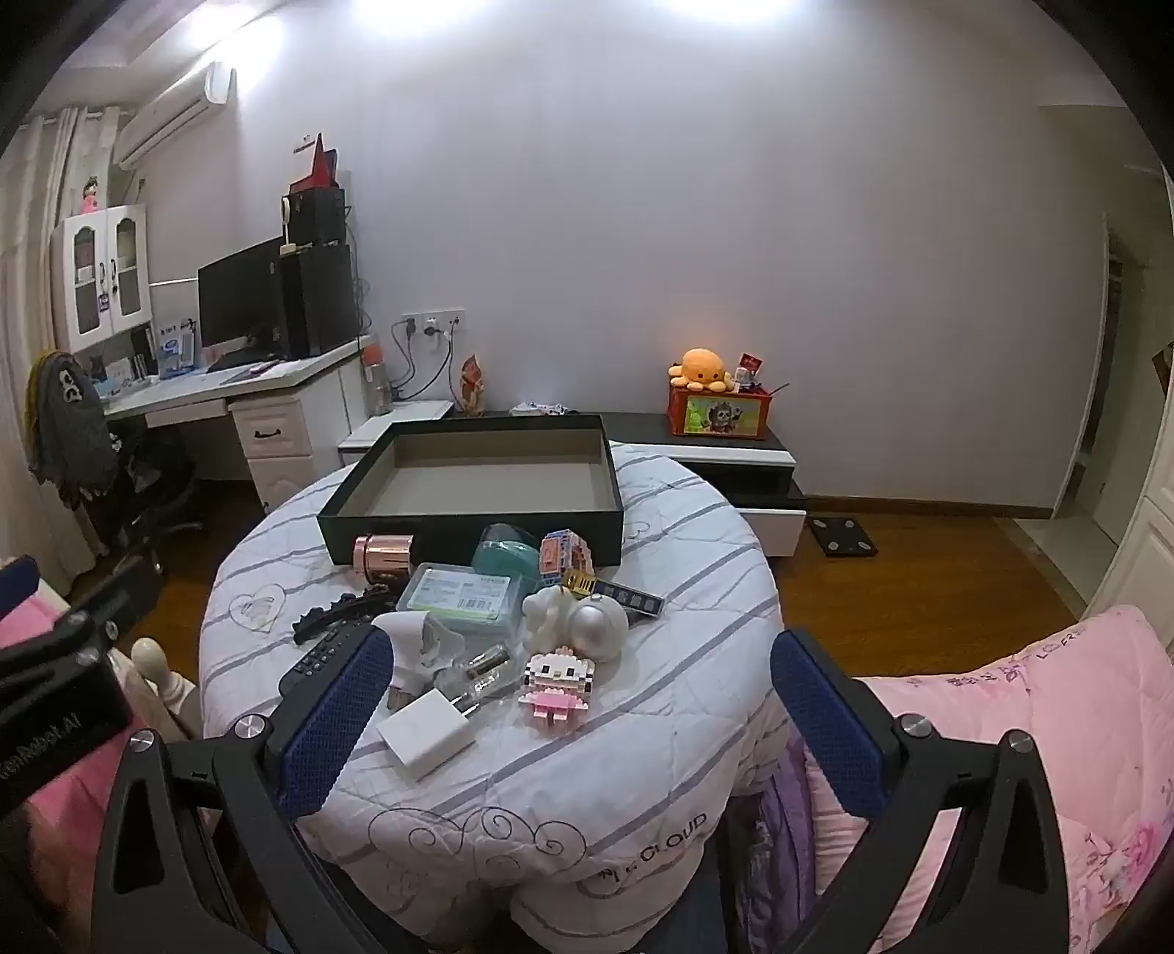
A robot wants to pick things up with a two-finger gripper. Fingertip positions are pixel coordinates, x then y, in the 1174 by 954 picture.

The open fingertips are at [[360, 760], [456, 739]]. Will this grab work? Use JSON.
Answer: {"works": false, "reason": "finger_hits_object"}

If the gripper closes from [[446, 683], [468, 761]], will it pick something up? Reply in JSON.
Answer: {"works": false, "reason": "slips"}

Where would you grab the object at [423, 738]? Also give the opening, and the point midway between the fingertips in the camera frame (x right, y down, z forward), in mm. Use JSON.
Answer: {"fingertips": [[389, 765], [473, 716]], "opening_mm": 63, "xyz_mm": [-90, 146, 240]}

